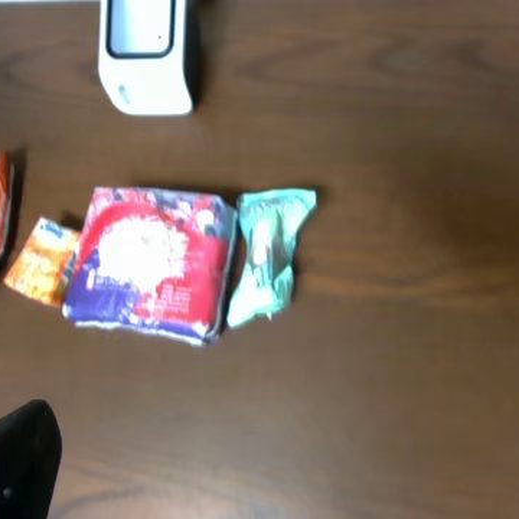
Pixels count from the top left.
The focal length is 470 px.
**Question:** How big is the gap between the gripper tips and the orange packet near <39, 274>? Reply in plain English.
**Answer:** The fingertips are 403 mm from the orange packet near <39, 274>.

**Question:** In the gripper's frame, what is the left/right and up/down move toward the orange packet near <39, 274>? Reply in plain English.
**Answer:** In gripper coordinates, pointing the fingers straight at the orange packet near <39, 274> calls for a shift of 224 mm to the left and 122 mm down.

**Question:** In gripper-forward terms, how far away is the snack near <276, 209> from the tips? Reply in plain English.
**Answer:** 314 mm more.

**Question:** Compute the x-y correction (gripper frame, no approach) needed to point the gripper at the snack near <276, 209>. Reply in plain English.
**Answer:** To center the snack near <276, 209> on the tool axis, the gripper moves 6 mm to the left and 60 mm down.

